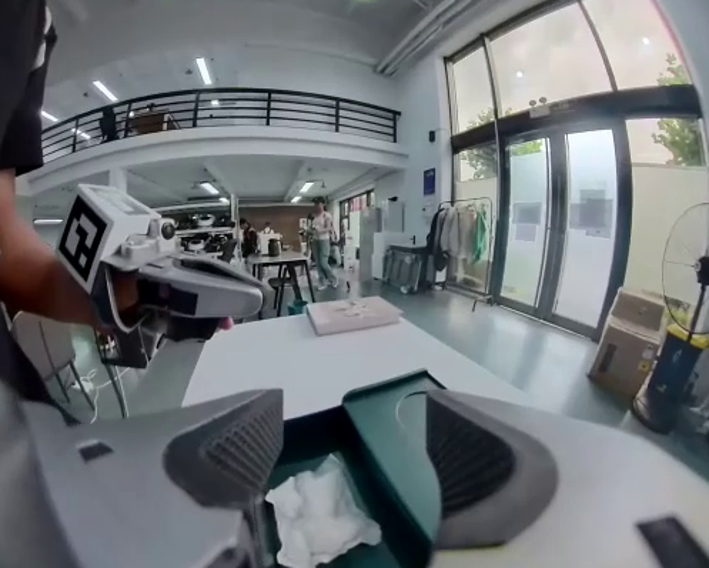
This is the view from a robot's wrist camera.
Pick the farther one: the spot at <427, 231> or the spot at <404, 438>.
the spot at <427, 231>
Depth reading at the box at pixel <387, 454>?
0.19 metres
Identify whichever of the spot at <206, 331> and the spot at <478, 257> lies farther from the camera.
the spot at <478, 257>
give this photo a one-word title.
workshop
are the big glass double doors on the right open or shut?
they're shut
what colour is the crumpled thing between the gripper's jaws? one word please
white
